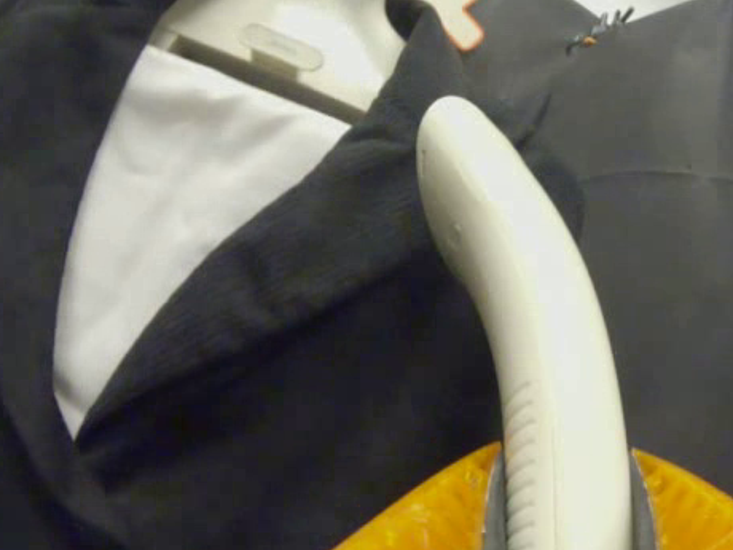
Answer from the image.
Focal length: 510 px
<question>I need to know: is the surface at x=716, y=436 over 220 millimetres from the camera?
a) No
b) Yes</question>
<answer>b) Yes</answer>
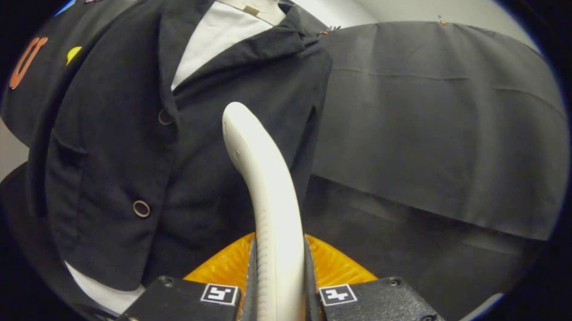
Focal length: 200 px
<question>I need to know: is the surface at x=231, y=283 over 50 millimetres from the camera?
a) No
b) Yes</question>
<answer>b) Yes</answer>
